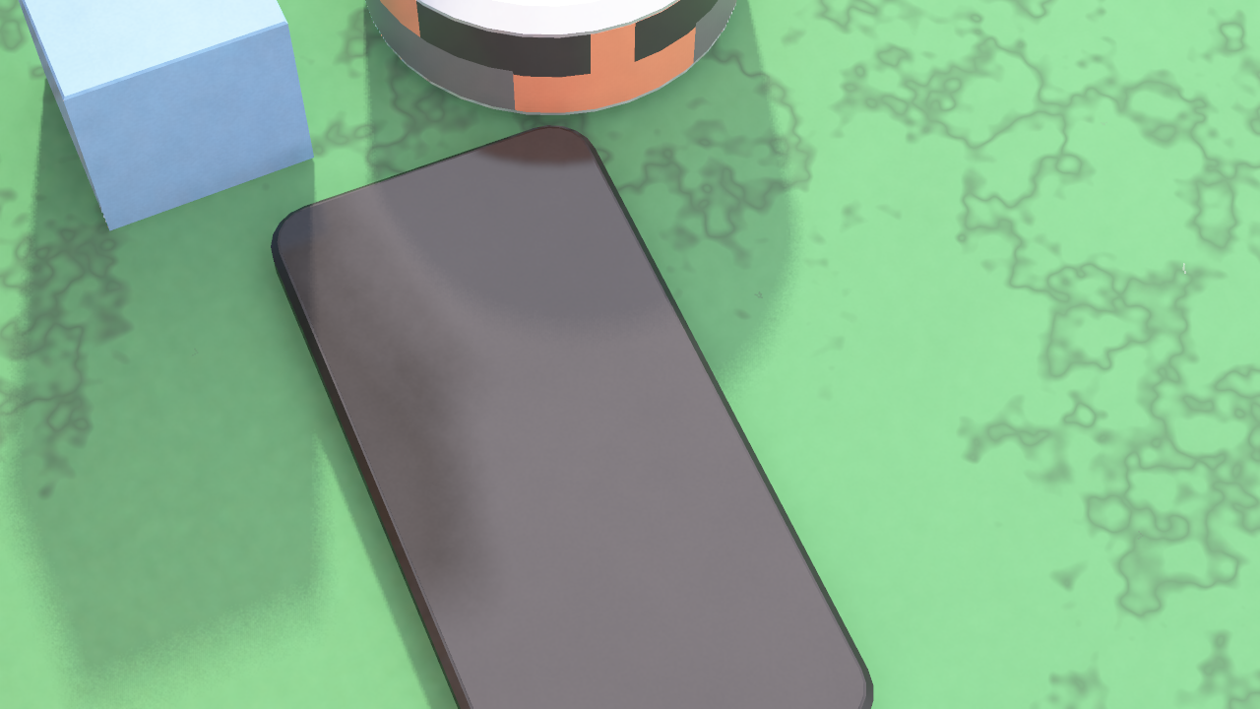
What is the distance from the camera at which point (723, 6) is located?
45.6 cm

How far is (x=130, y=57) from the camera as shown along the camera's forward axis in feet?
1.336

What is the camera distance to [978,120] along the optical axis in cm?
45.8

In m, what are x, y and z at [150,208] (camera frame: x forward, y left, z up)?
(0.440, 0.099, 0.030)

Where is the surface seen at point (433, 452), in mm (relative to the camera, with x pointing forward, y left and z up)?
(406, 38, -19)

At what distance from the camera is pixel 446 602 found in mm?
391

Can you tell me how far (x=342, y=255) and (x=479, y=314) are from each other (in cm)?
3.1

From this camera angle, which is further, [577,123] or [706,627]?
[577,123]

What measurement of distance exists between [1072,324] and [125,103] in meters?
0.194

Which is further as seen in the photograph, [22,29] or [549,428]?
[22,29]

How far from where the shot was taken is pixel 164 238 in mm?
440

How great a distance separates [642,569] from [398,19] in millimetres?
132

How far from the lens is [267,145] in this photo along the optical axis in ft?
1.444

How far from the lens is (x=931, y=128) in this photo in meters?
0.457

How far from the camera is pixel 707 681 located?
383 mm

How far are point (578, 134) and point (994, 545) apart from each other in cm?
12.2

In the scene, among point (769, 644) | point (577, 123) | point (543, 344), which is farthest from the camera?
point (577, 123)

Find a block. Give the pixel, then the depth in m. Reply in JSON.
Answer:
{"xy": [171, 96], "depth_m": 0.415}
